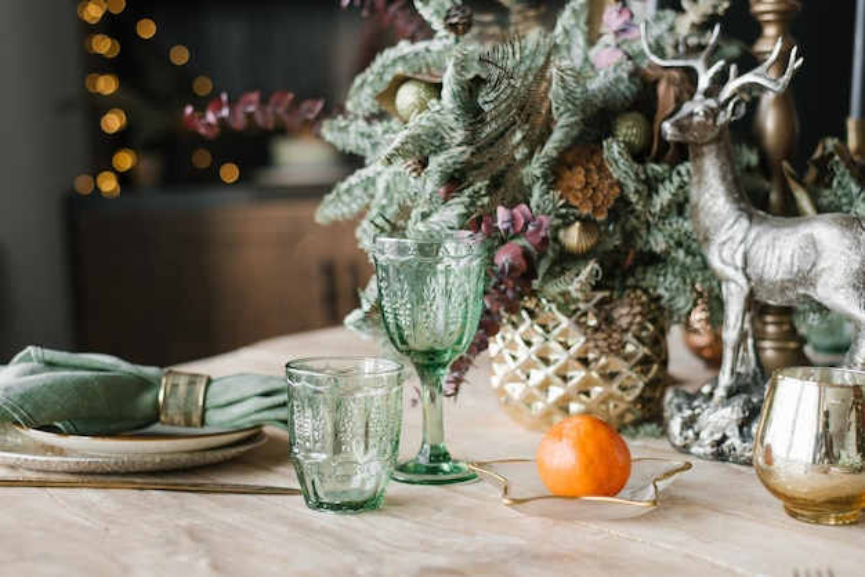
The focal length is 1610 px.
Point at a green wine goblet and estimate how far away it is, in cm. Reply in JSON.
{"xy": [431, 327], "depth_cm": 104.8}
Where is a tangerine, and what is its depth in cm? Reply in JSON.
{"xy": [583, 457], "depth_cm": 98.2}
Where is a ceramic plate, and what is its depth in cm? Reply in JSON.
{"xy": [145, 441], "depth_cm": 106.0}
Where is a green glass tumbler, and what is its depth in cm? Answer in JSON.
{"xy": [344, 429], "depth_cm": 97.4}
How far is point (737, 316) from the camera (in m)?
1.090
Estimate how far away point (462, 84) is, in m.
1.087
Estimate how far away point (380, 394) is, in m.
0.978
